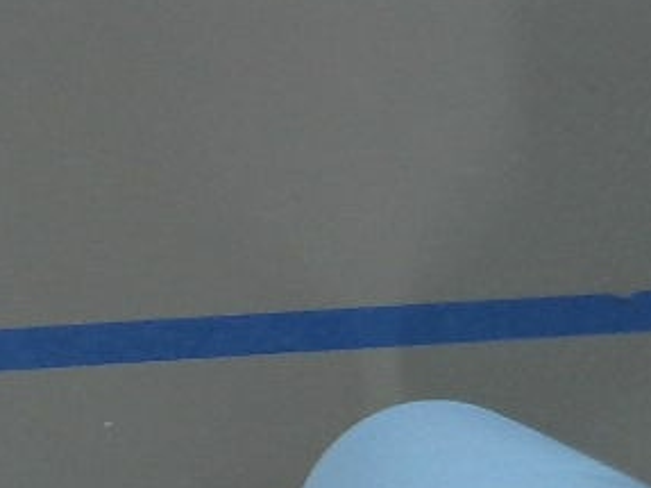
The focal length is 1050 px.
sensor-to-surface at [556, 205] distance:
26.9 cm.
3D dist the surface at [110, 282] to the surface at [164, 160]:
3.2 cm.
the surface at [307, 21] to the surface at [354, 60] straight line:
1.5 cm.
